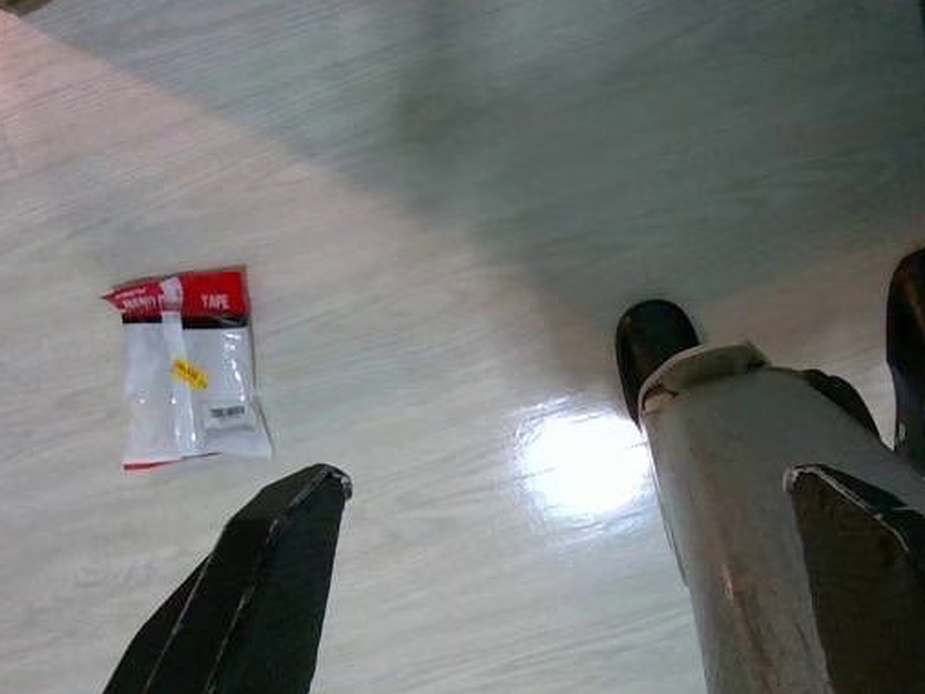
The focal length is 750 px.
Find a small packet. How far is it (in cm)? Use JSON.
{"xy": [192, 400], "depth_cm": 63.9}
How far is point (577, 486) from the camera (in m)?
0.651
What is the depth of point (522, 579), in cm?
67.3
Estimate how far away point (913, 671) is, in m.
0.077
